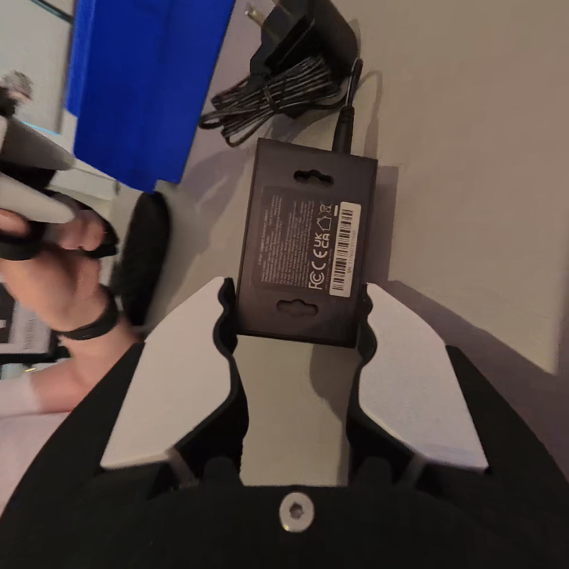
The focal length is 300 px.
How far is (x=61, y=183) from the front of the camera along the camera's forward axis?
8.657ft

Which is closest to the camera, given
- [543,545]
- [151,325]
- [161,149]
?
[543,545]

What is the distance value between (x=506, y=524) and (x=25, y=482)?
0.09m

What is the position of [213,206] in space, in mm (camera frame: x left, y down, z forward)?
(67, -74, 293)

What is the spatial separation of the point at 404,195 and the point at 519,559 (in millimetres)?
130

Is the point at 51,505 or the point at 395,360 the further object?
the point at 395,360

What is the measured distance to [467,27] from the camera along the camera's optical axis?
128 millimetres

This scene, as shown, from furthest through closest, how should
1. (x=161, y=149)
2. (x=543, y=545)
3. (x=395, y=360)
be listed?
(x=161, y=149) > (x=395, y=360) > (x=543, y=545)

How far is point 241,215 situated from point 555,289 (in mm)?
208

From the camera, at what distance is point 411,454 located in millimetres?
58

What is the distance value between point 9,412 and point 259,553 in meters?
0.51

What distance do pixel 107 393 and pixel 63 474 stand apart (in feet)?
0.06

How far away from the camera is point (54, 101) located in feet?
7.39

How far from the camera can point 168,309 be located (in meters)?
0.35

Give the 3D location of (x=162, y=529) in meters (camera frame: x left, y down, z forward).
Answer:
(0.019, 0.038, 0.044)

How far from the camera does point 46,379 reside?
16.49 inches

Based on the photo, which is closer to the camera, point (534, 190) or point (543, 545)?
point (543, 545)

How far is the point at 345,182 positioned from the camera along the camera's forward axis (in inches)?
5.02

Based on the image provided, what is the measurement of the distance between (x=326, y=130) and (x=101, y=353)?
34.9 cm

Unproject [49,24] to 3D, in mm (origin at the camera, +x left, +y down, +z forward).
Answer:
(1460, -1616, 2063)

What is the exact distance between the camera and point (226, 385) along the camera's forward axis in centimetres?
7.4

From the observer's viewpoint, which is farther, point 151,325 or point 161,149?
point 151,325

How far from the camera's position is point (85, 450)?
0.06 meters
